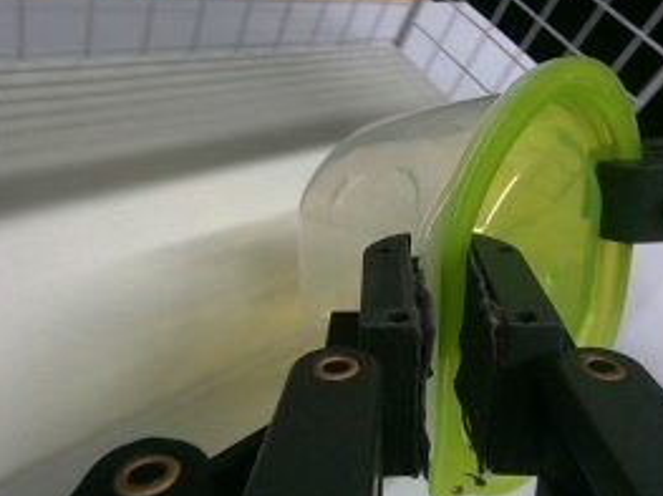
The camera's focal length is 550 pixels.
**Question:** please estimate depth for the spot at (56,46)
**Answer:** 24.8 cm

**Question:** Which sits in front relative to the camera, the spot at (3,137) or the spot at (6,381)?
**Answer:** The spot at (6,381)

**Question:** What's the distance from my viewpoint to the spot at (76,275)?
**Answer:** 18.2 cm

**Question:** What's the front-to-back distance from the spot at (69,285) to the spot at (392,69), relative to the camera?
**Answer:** 17.3 cm

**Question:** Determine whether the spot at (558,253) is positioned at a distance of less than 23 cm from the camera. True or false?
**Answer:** True

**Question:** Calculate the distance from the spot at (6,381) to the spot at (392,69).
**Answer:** 27.9 cm

